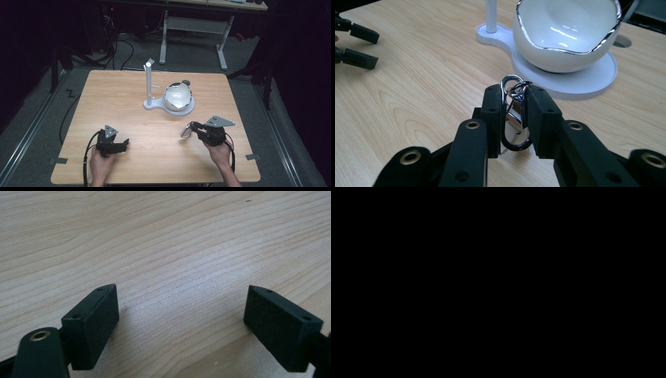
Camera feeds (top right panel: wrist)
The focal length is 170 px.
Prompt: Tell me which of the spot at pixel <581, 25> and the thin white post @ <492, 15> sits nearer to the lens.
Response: spot at pixel <581, 25>

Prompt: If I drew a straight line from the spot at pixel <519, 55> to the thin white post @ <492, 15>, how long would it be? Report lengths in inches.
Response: 3.6

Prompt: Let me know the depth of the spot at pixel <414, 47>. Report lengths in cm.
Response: 31.8

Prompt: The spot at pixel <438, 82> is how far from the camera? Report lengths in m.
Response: 0.261

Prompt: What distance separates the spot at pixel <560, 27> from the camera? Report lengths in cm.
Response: 27.7

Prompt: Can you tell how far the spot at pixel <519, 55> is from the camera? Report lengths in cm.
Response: 28.1

